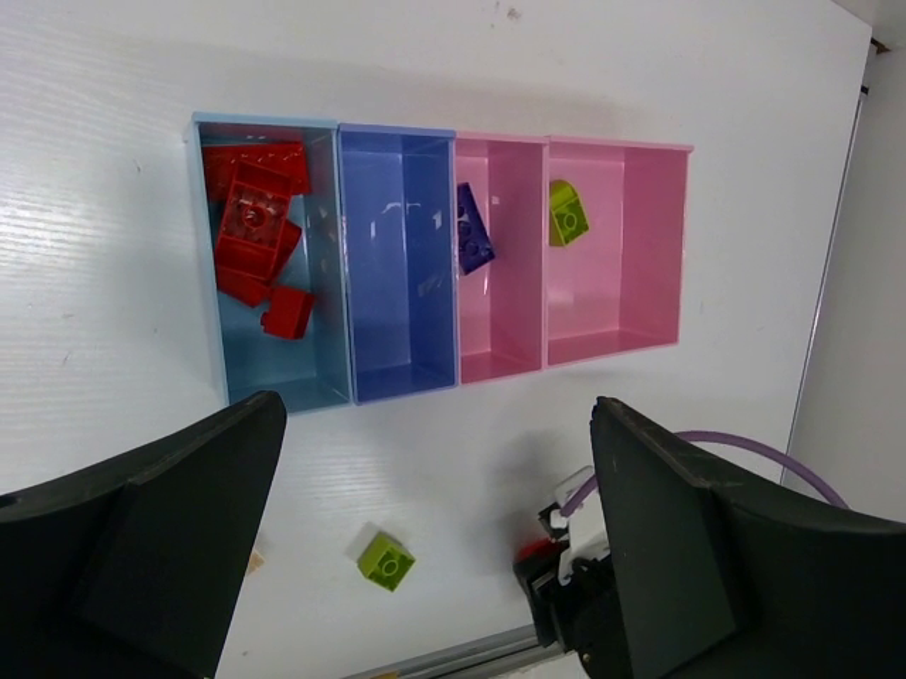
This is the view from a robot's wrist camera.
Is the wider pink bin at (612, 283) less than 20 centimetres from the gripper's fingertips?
no

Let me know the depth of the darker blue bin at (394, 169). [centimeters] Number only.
40.2

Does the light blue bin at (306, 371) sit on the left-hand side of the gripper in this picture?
yes

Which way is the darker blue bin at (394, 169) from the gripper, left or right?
left

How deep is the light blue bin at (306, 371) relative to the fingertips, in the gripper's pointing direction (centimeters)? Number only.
15.4

